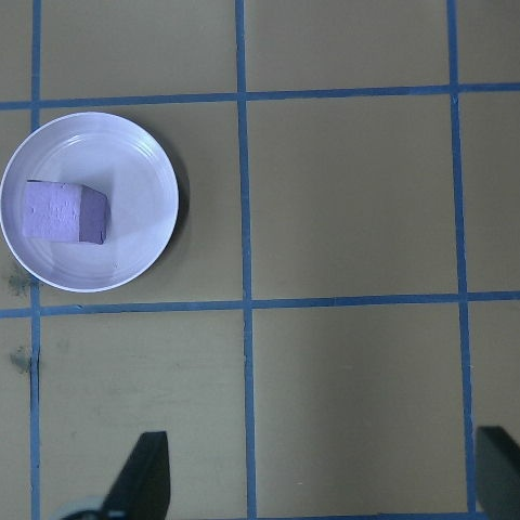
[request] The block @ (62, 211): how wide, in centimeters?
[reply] 5.9 cm.
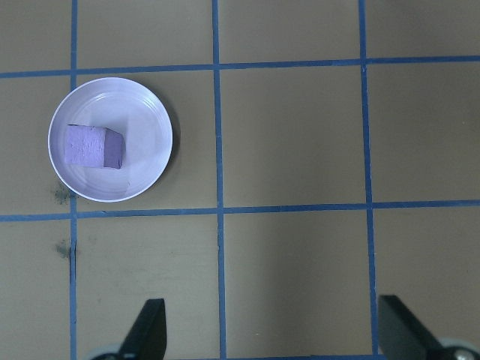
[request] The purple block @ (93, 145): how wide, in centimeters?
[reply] 5.9 cm.
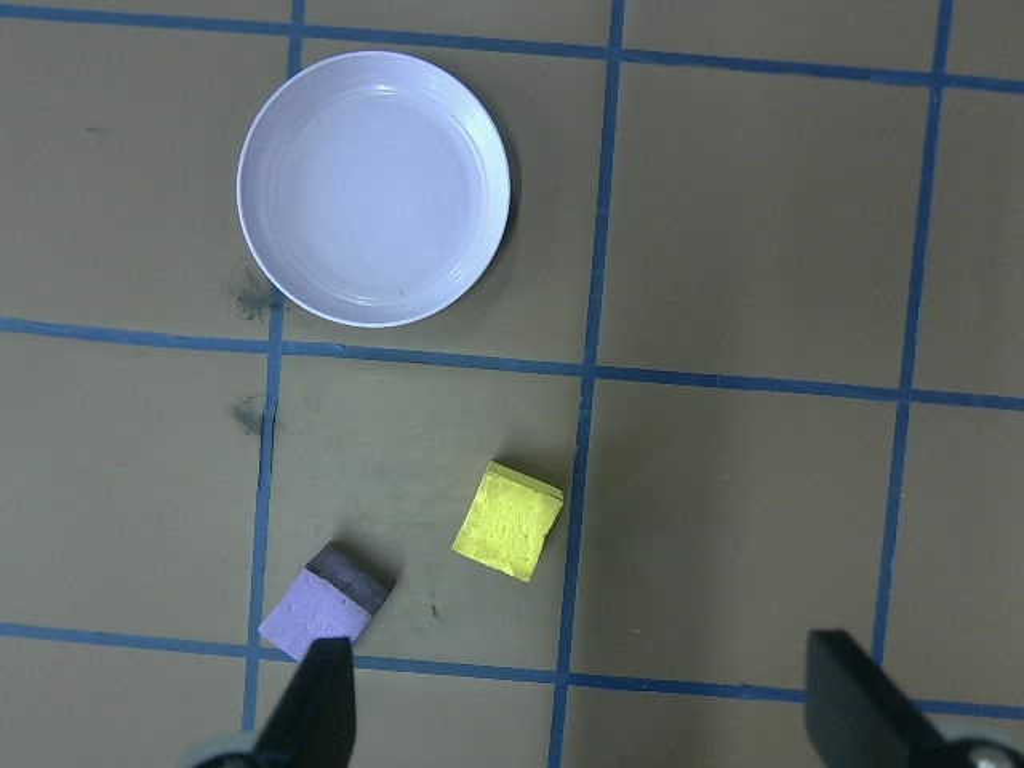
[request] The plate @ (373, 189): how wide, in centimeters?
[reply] 20.0 cm.
